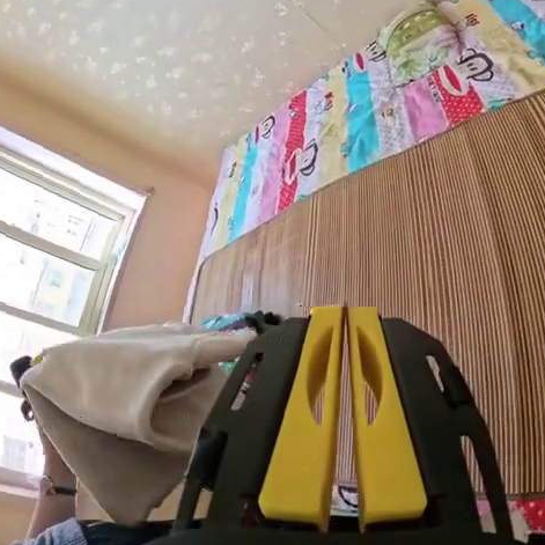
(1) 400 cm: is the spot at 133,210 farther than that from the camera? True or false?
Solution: False
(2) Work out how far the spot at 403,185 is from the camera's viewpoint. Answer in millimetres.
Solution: 851
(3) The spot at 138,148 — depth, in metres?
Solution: 2.236
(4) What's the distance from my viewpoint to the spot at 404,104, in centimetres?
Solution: 101.3
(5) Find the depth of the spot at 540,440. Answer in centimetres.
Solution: 35.9
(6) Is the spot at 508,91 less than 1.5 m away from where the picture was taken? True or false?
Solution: True
